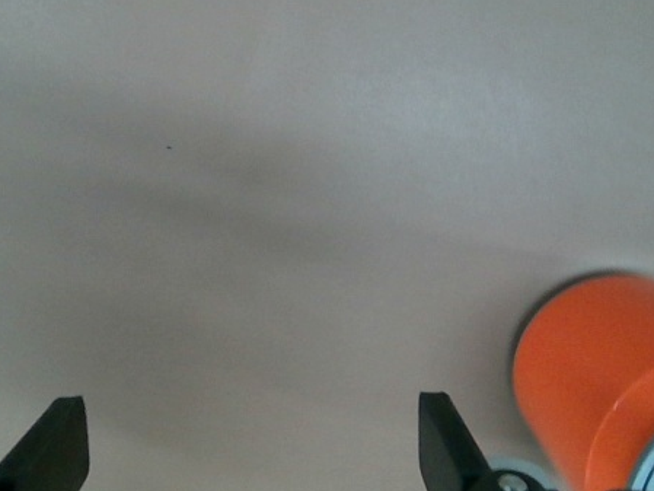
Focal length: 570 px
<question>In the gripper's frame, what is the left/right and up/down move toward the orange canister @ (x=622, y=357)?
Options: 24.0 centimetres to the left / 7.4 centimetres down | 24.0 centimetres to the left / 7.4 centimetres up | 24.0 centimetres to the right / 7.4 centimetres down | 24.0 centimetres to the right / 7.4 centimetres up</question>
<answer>24.0 centimetres to the right / 7.4 centimetres down</answer>
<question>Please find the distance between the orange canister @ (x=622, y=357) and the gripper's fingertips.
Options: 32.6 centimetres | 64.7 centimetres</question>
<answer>32.6 centimetres</answer>
